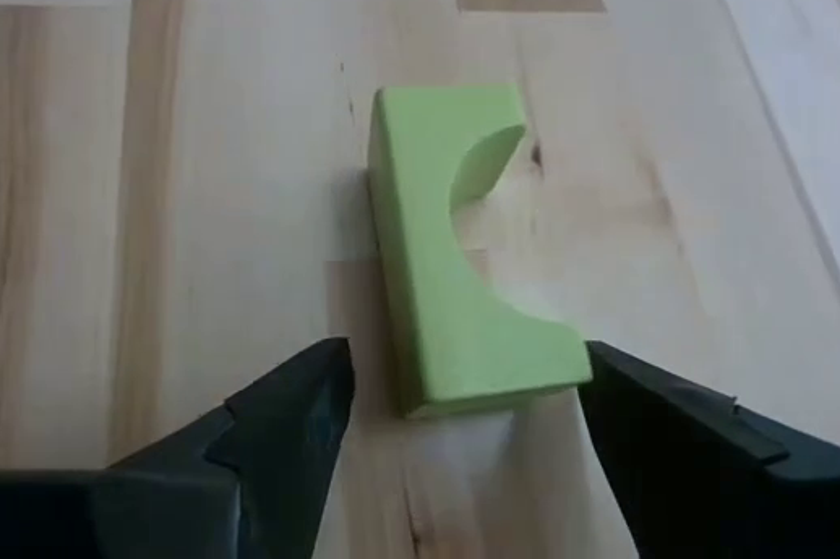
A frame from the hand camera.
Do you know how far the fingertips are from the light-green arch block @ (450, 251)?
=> The separation between the fingertips and the light-green arch block @ (450, 251) measures 3.1 centimeters.
